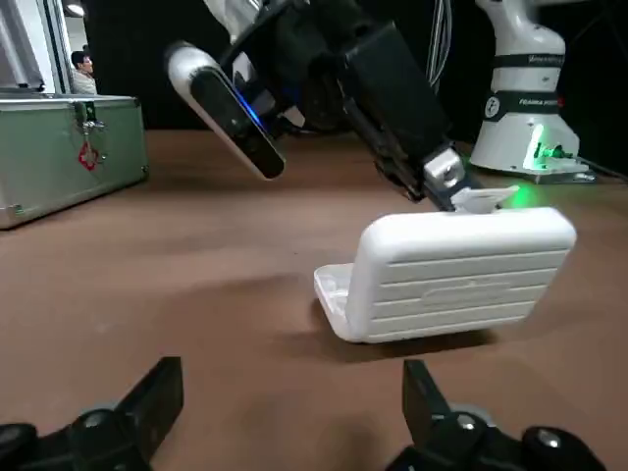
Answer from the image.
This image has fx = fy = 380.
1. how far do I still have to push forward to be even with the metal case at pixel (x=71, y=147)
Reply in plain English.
Depth-wise, along the approach, the metal case at pixel (x=71, y=147) lies in front of the fingers by 285 millimetres.
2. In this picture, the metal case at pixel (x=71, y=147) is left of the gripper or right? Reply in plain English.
To line up with the metal case at pixel (x=71, y=147), the gripper must shift left.
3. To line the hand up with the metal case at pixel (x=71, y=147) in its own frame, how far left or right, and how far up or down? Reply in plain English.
To center the metal case at pixel (x=71, y=147) on the tool axis, the gripper moves 274 millimetres to the left and 121 millimetres up.
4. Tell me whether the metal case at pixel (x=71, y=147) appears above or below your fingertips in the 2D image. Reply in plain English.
The metal case at pixel (x=71, y=147) appears above the fingertips in the 2D image.
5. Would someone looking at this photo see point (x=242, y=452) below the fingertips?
Yes.
